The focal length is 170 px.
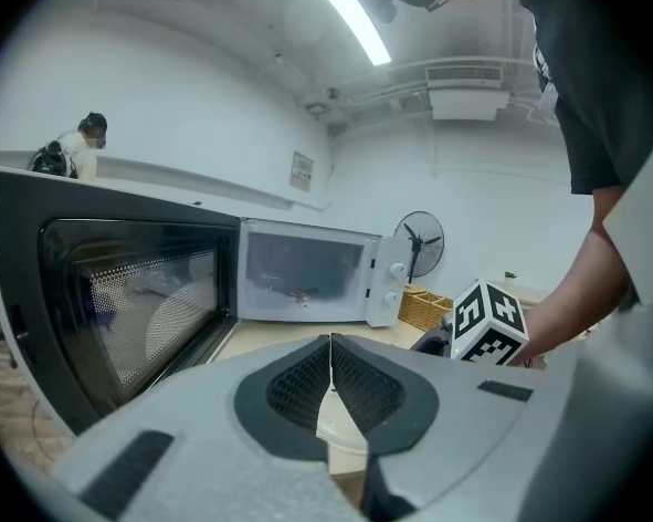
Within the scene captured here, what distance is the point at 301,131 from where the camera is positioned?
2.14 meters

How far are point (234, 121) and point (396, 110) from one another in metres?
2.36

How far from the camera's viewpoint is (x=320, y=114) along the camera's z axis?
219.3 cm

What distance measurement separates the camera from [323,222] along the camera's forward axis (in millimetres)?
2996

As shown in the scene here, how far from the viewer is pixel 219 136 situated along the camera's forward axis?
4.355 ft

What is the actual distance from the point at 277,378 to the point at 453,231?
2462mm

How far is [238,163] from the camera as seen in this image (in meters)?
1.59

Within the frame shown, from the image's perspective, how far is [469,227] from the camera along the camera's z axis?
1720mm

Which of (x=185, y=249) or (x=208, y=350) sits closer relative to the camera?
(x=185, y=249)

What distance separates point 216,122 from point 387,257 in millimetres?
2128

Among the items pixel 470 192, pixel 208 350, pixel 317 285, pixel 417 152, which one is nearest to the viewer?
pixel 208 350

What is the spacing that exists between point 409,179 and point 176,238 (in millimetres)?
2651

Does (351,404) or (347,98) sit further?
(347,98)

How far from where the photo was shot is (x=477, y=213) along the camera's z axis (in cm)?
163.8

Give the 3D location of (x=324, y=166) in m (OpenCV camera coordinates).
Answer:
(-0.037, -1.685, 2.719)

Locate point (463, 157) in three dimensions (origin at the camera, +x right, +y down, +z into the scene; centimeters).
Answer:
(185.9, -137.1, 164.6)

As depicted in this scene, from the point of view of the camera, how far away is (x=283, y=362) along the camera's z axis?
0.249ft

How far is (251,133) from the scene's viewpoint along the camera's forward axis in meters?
1.59

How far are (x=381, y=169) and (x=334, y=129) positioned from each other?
127.7cm

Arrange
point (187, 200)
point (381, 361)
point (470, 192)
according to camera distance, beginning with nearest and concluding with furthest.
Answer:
point (381, 361)
point (187, 200)
point (470, 192)

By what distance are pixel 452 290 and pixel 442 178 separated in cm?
149.5

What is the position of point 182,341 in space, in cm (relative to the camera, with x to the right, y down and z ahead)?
(-19.9, 11.4, 17.8)

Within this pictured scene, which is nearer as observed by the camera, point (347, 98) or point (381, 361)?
point (381, 361)
